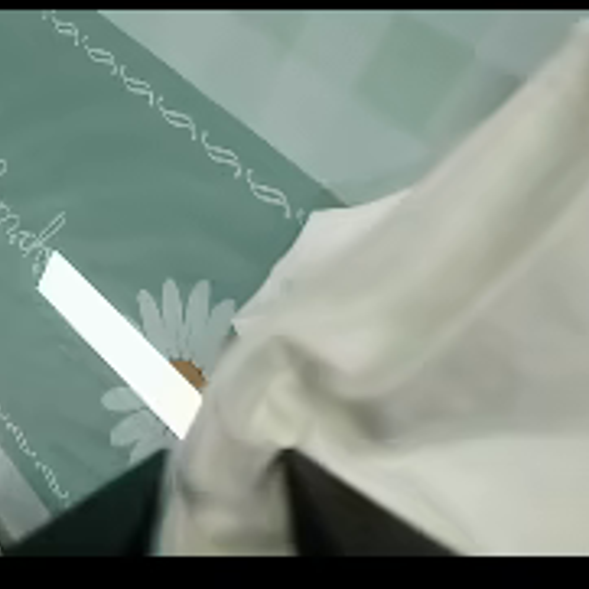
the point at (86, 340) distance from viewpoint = 43.2 centimetres
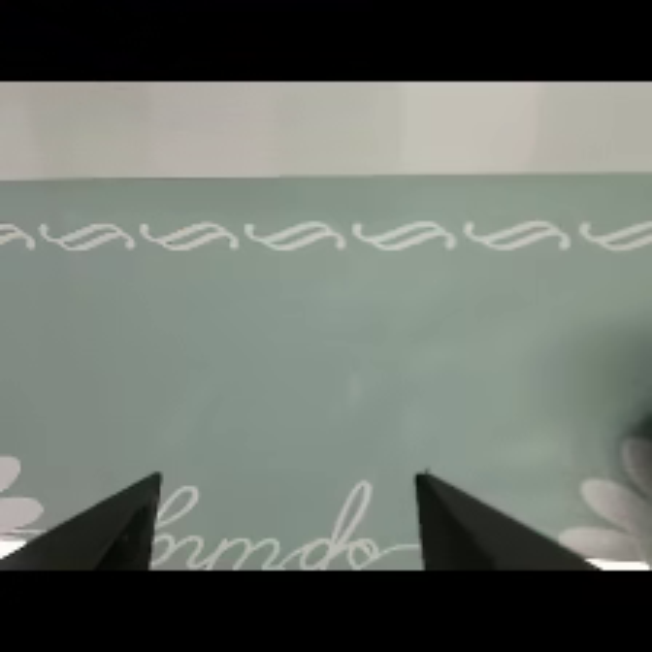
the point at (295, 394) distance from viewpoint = 23.9 centimetres
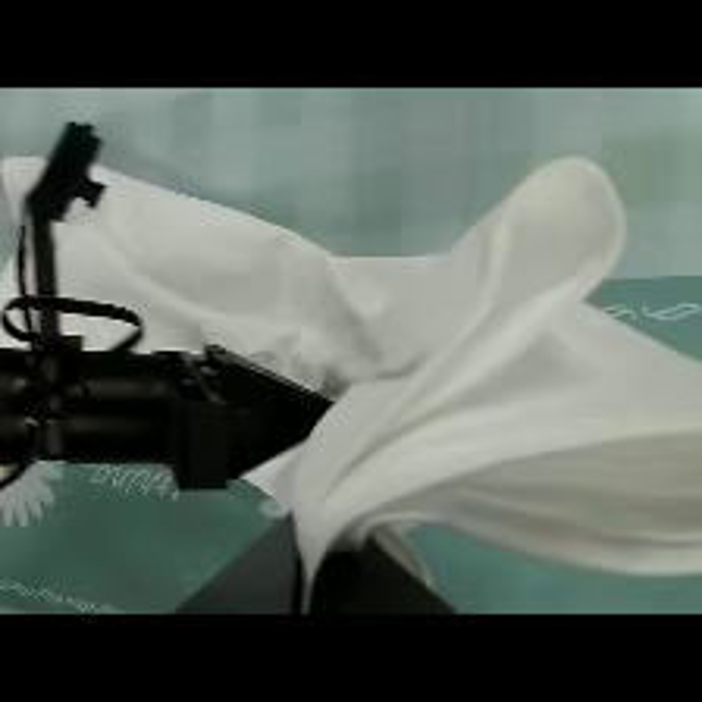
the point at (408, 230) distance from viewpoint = 45.2 centimetres
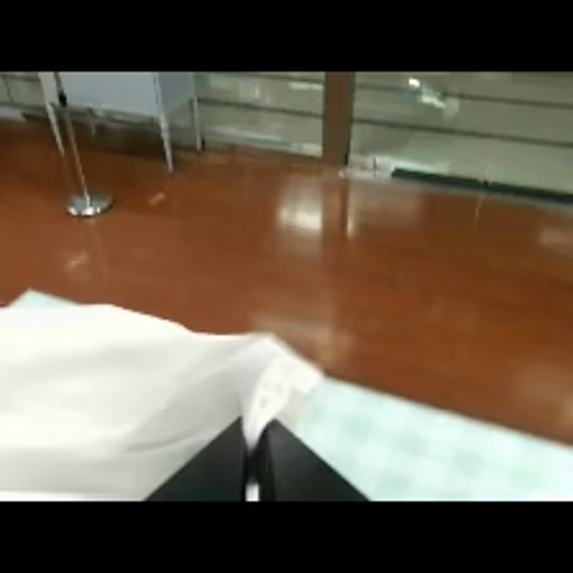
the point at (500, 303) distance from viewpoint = 103.0 centimetres
